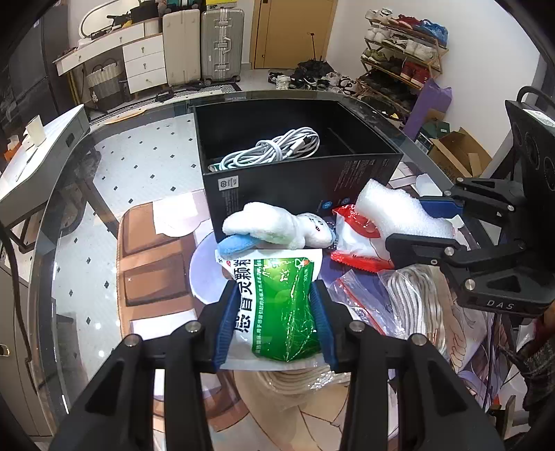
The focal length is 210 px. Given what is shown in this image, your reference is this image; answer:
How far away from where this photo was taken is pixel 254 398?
0.110m

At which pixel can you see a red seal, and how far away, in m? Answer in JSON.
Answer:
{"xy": [360, 306], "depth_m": 0.152}

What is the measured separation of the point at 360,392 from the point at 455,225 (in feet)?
1.013

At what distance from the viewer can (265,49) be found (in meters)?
1.670

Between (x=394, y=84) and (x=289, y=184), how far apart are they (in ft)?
6.007

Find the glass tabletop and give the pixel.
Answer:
(138, 166)

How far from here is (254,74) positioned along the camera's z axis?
1.691 m

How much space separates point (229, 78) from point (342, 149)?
1.795 metres

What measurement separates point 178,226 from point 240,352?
130 millimetres

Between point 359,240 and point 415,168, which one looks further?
point 415,168

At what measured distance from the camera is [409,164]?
0.972 ft

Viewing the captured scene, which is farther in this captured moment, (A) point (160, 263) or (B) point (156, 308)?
(A) point (160, 263)

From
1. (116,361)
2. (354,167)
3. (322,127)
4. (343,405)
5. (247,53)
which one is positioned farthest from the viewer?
(247,53)

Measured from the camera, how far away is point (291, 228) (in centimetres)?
13.6

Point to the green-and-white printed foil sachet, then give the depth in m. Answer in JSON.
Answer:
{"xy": [277, 305], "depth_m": 0.108}

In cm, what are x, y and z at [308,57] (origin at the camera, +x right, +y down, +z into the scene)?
(37.6, -200.8, 185.8)

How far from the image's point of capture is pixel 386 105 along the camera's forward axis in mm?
906

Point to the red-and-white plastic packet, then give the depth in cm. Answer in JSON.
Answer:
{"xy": [357, 236], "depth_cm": 16.9}

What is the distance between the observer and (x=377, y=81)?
1.300 metres

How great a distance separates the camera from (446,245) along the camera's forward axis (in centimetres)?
10.7

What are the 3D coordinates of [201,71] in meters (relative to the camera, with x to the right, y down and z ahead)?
(-0.632, -1.333, 1.336)

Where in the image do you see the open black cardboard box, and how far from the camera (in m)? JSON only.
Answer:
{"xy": [298, 180], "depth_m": 0.148}
